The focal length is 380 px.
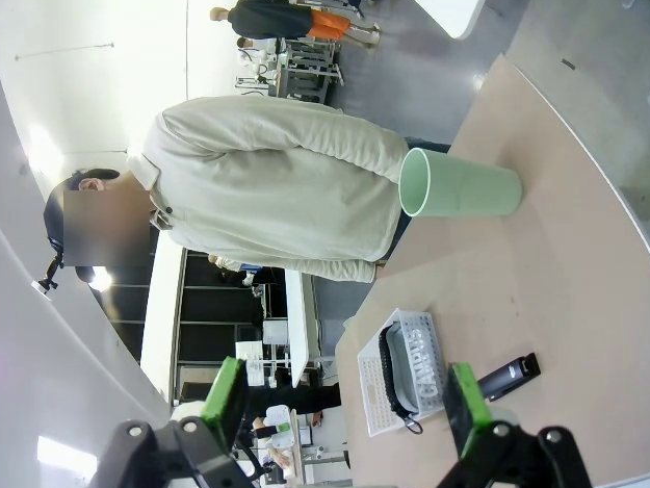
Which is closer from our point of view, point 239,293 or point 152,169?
point 152,169

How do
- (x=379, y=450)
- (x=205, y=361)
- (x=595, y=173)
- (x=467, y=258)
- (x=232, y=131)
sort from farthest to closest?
(x=205, y=361), (x=379, y=450), (x=232, y=131), (x=467, y=258), (x=595, y=173)

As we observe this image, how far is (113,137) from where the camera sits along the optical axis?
4.98 meters

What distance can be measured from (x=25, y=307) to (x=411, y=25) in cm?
343.6

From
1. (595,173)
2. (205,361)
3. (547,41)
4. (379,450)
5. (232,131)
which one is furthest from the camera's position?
(205,361)

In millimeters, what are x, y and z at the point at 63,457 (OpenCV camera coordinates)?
(-1800, 1451, 1822)

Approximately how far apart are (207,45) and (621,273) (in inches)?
209.33

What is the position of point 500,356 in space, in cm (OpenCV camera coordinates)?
(26.2, 16.6, 49.9)

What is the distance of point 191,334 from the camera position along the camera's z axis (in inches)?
236.97

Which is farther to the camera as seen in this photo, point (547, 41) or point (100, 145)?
point (100, 145)

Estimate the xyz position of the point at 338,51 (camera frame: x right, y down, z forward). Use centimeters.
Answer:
(19.0, -270.3, 478.8)

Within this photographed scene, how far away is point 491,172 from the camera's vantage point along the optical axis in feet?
1.51

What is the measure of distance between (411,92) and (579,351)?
8.852ft

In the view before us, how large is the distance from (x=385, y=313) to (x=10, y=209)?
208.0cm

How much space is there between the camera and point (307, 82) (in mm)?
4790

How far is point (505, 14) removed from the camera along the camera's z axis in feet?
5.12

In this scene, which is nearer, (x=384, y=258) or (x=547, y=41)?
(x=384, y=258)

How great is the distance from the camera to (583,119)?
117.8 centimetres

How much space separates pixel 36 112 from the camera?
4158 millimetres

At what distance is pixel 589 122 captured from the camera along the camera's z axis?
45.47 inches

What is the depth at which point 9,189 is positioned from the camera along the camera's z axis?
1568 mm

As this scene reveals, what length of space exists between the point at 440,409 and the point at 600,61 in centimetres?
139.3

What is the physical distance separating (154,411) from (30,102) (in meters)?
4.76
